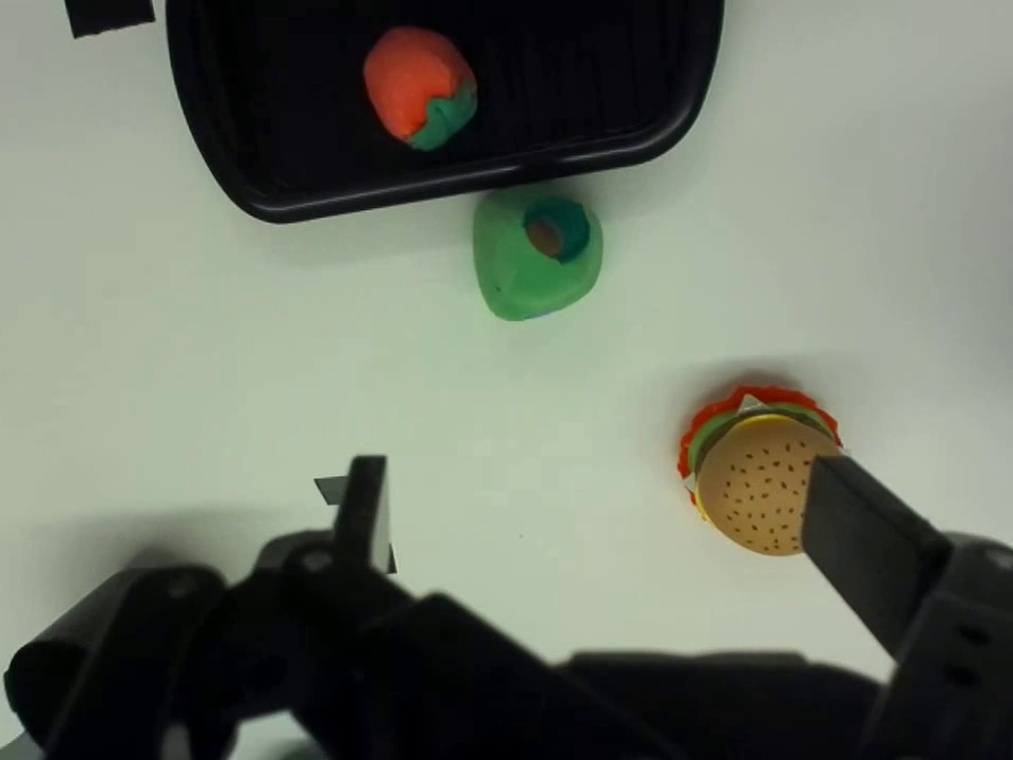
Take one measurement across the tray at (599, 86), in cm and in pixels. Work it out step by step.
True span: about 24.4 cm
Opposite edges: (184, 111), (699, 111)
Span in the image = 699 - 184 = 515 px
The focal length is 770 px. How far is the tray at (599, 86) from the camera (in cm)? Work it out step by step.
Depth = focal length * true span / span in the image = 770 * 24.4 / 515 = 36.5 cm
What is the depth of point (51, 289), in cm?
45.8
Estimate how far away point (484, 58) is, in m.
0.375
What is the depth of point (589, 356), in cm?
40.8
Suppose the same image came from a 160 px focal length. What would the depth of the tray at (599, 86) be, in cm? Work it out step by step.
Depth = focal length * true span / span in the image = 160 * 24.4 / 515 = 7.6 cm
